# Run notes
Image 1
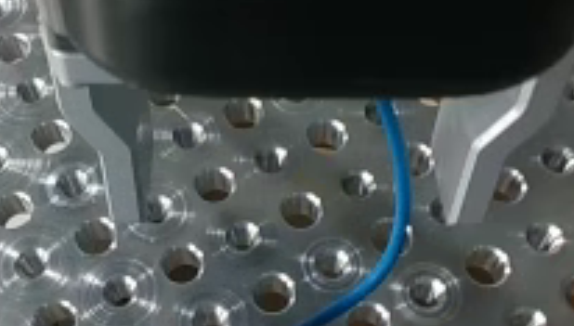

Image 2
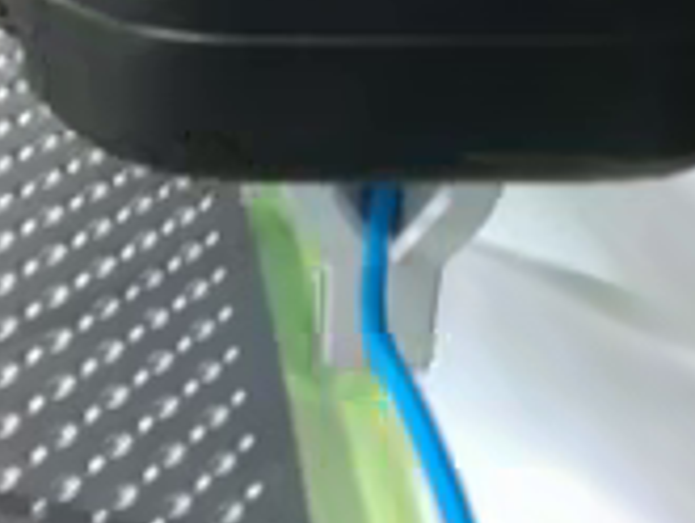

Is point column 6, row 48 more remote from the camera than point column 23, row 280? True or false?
True
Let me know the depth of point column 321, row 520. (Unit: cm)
~45.1 cm
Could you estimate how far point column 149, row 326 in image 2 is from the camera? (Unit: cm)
~46.8 cm
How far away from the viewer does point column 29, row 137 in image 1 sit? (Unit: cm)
~19.2 cm
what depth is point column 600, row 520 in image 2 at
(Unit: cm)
~54.2 cm
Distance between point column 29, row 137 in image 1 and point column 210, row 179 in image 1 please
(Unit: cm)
~4.3 cm
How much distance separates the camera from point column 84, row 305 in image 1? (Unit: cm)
~17.3 cm
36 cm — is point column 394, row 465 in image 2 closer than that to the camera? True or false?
False
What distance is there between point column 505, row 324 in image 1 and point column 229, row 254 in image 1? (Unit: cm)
~5.8 cm
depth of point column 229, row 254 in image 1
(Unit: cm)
~18.0 cm
